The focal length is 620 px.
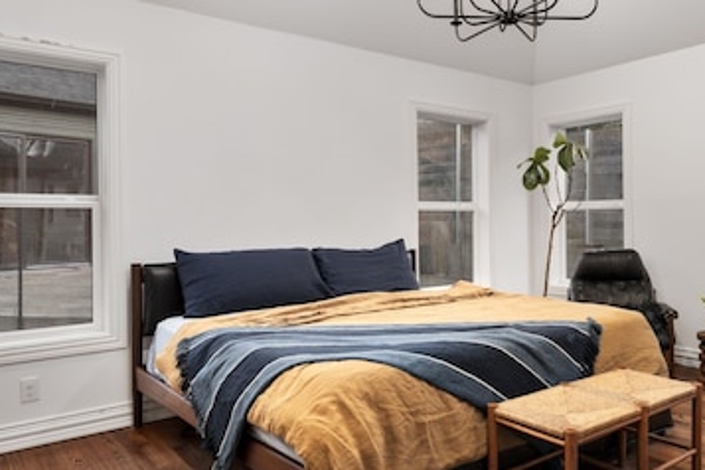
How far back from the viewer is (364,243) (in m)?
4.73

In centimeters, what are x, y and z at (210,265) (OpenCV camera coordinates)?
(-78, 17, 372)

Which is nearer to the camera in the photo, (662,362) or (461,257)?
(662,362)

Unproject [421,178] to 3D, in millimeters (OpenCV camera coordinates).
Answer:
(601, -479, 5171)

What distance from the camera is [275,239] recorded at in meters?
4.33

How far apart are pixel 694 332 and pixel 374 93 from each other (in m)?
3.09

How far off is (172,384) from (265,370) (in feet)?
3.06

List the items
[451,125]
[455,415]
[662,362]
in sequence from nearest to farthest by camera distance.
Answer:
[455,415] < [662,362] < [451,125]

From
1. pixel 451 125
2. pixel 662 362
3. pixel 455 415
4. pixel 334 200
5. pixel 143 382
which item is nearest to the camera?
pixel 455 415

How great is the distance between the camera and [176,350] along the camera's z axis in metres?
3.12

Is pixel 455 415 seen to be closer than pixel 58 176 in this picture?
Yes

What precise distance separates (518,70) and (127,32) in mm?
3210

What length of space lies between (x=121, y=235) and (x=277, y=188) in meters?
1.01

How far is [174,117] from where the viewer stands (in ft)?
13.0

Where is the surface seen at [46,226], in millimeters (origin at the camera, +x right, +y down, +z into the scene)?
(-1688, -59, 3854)

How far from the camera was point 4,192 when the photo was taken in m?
3.70

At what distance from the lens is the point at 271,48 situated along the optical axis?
4.30 meters

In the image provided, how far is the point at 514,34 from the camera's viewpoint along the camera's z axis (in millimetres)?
5029

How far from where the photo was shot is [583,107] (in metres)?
5.14

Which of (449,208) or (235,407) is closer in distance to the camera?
(235,407)

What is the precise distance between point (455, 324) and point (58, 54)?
8.51 feet

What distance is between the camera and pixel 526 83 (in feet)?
18.3

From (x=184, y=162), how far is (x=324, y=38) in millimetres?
1365
